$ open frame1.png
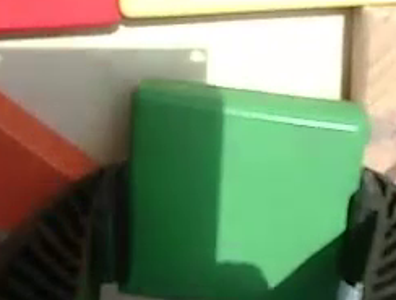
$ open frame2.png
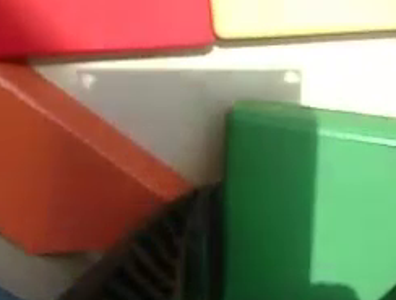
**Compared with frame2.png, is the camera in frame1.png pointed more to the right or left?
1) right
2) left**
1

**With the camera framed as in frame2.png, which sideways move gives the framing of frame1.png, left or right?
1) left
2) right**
2

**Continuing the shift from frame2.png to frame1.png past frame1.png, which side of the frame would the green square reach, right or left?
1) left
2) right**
1

